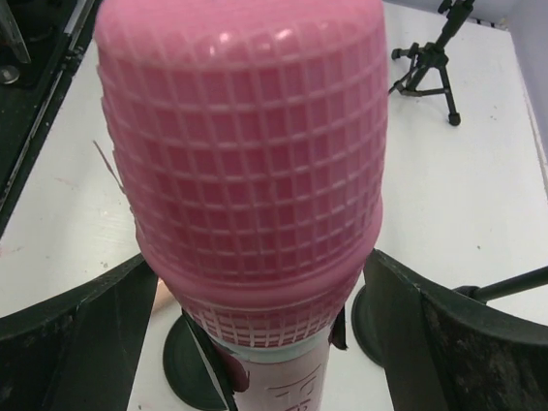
distance camera pixel (x=167, y=263)
No need to be exact. Don't use digits.
nine centimetres
Estimate the distance that separates pixel (x=80, y=278) and pixel (x=167, y=263). No need to be exact. Don't use digits.
thirty-eight centimetres
Pixel (x=167, y=91) is it farther from camera than pixel (x=80, y=278)?
no
Pixel (x=466, y=232): more than 120 centimetres from the lens or not?
no
What distance is pixel (x=261, y=168) from the camera at? No need to be exact. Don't use digits.
seven centimetres
